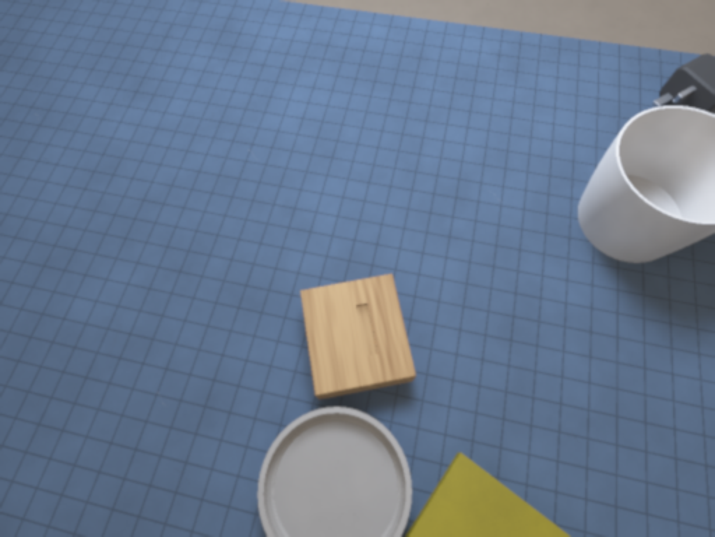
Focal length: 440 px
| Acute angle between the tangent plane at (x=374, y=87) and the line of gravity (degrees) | 90 |
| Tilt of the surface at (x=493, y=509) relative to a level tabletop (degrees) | 0 |
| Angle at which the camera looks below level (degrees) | 68 |
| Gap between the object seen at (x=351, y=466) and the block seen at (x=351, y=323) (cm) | 0.8 |
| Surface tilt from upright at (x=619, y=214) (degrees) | 4 |
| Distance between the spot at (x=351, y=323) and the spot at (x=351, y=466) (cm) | 9.4 |
